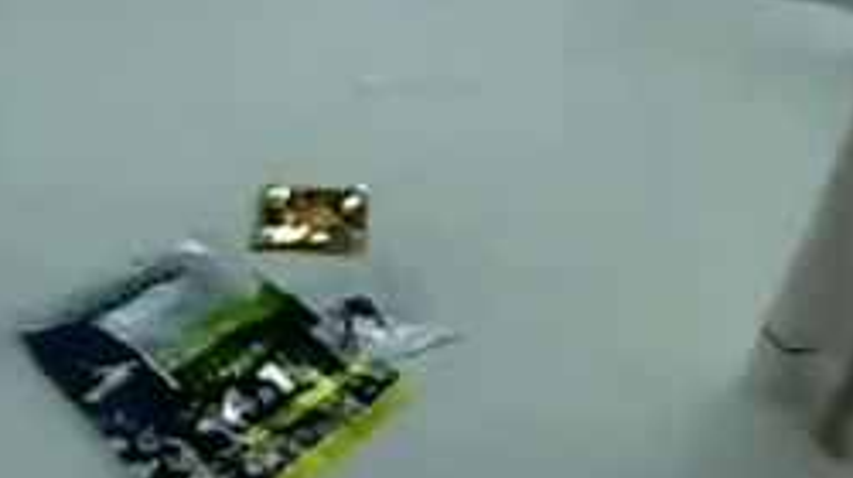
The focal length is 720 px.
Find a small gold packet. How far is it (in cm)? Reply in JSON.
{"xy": [295, 216], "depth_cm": 40.3}
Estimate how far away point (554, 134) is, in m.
0.550
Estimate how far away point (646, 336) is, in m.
0.372
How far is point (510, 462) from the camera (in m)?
0.290
